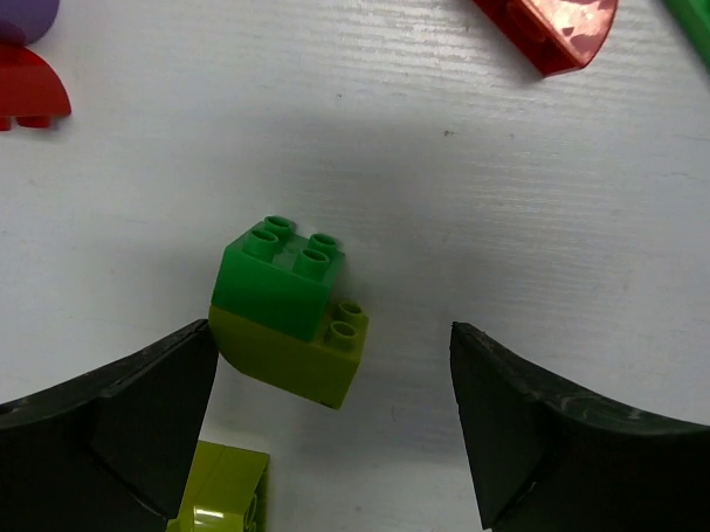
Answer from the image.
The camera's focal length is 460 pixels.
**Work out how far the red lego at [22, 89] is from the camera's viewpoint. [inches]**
5.3 inches.

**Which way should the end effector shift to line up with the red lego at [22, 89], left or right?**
Left.

